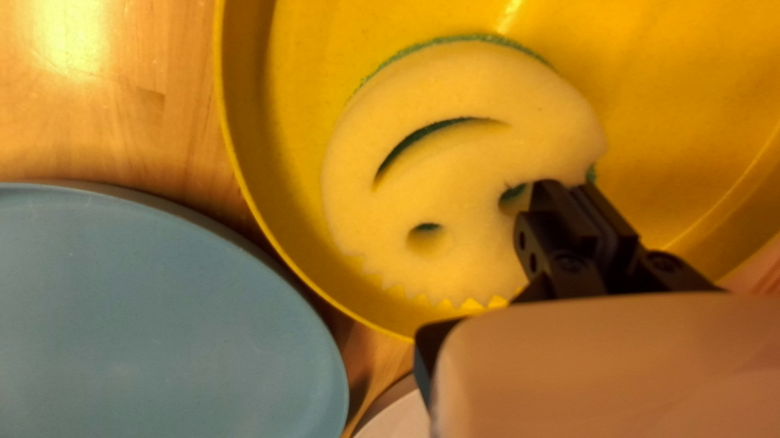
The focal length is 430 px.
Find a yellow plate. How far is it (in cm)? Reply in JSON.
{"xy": [670, 63], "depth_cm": 17.4}
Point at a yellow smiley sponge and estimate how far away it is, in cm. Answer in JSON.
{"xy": [464, 123], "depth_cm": 14.6}
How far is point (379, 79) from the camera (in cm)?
13.9
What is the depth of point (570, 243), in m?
0.121
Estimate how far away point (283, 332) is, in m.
0.234
